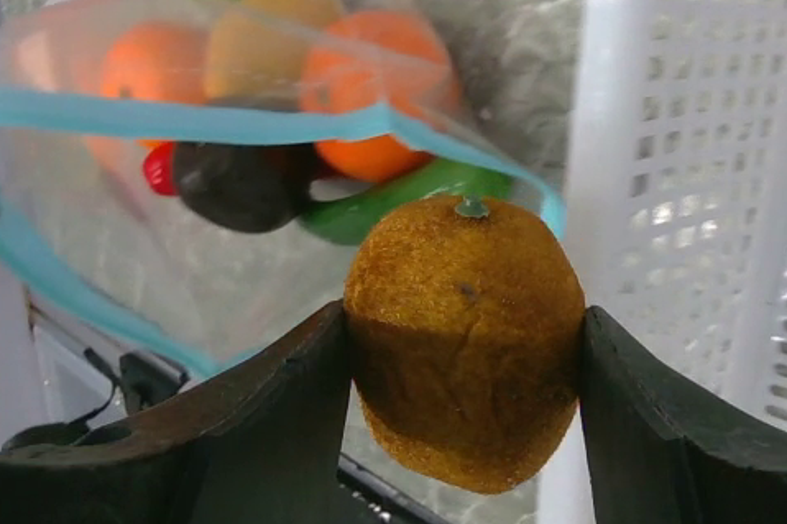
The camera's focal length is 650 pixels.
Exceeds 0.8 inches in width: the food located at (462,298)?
yes

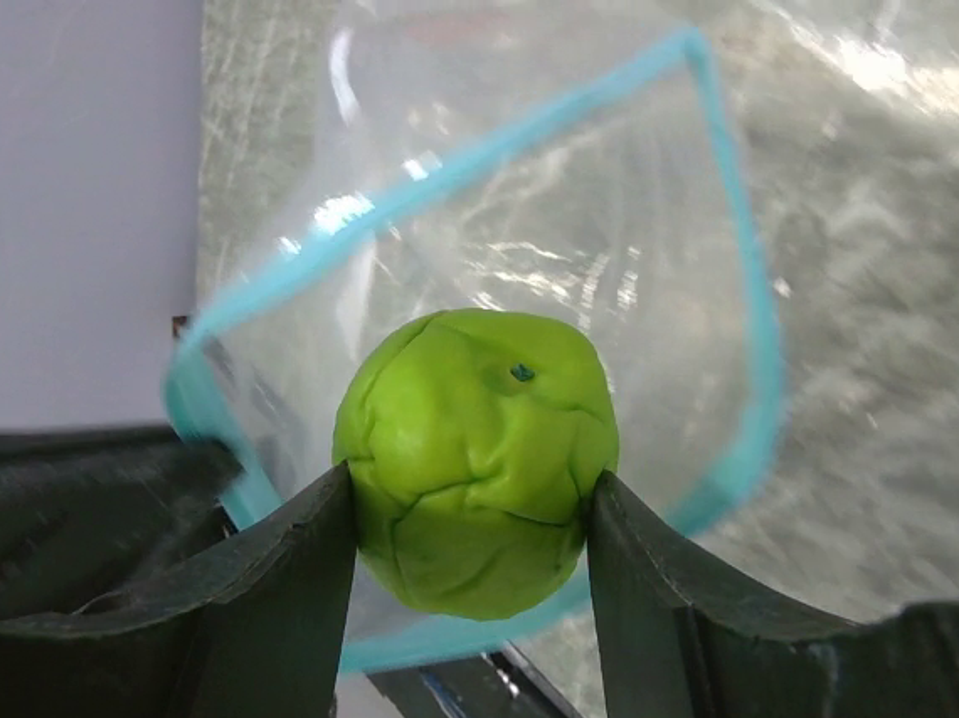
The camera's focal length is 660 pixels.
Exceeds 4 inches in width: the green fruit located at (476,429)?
no

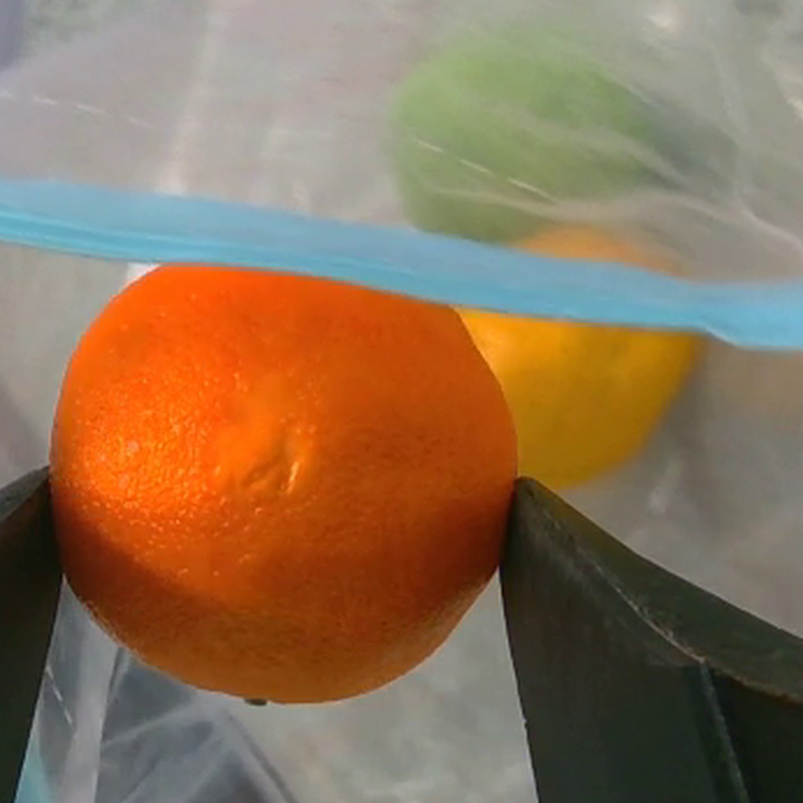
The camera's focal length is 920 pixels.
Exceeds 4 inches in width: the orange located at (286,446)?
no

